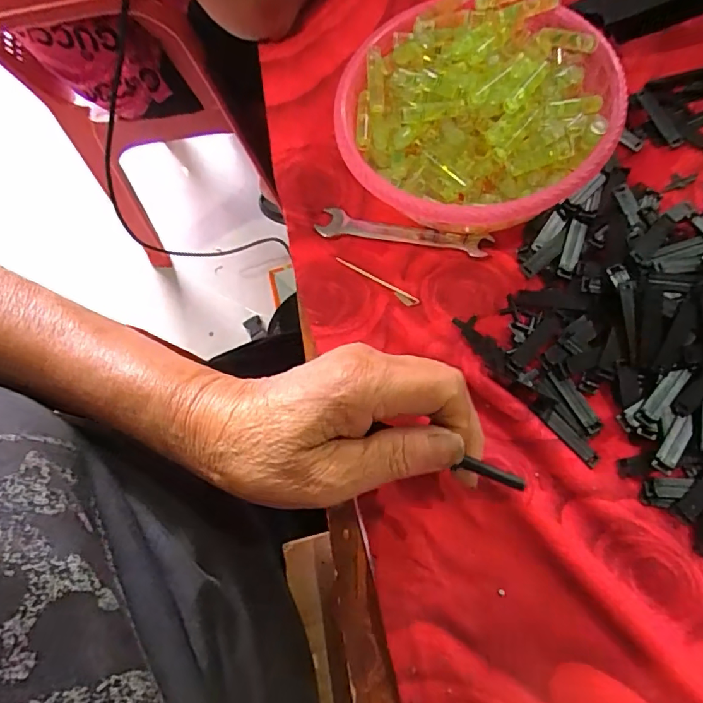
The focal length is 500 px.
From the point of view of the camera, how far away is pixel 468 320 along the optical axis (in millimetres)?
304

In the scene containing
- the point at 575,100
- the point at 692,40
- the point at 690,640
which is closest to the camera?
the point at 690,640

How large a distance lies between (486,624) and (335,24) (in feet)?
1.45

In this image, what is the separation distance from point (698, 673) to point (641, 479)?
0.09 metres

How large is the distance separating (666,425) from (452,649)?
163 mm

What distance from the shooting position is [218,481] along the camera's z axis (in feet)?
0.74

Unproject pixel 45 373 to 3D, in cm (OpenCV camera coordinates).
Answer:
(-14.5, 1.1, 24.8)

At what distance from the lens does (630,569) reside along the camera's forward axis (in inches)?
9.76

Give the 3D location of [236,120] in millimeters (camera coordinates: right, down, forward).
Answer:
(-133, -271, 595)

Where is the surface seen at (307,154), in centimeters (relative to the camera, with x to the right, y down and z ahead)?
(-3.1, -14.2, 36.3)

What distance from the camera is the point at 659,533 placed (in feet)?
0.81

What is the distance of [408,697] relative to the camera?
0.810 feet

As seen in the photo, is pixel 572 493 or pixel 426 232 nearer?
pixel 572 493

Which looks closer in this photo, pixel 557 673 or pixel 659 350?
pixel 557 673

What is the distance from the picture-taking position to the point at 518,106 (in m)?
0.30

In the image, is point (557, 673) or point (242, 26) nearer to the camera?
point (557, 673)

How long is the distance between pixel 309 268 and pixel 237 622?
204 millimetres

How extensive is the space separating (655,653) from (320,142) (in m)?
0.37

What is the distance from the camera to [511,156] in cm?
30.3

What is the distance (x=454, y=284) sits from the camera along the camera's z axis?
0.31 meters

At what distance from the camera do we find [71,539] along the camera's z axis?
0.642 feet

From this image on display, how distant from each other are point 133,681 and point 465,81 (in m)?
0.34

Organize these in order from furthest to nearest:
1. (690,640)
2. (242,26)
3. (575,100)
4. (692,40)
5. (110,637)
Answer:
1. (242,26)
2. (692,40)
3. (575,100)
4. (690,640)
5. (110,637)
